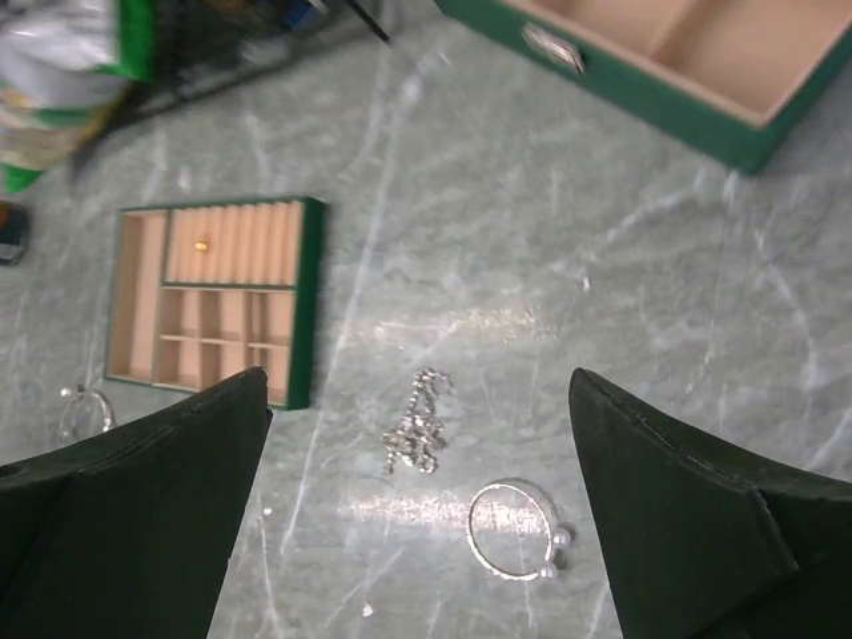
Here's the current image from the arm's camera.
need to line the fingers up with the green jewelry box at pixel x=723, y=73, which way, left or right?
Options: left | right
right
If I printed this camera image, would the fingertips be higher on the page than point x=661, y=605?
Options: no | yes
yes
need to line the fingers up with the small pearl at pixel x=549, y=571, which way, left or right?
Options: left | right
right
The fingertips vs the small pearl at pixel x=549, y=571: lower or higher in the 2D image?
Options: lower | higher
higher
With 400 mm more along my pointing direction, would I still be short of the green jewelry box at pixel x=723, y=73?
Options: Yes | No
No
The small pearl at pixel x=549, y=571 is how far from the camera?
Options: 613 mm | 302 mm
302 mm
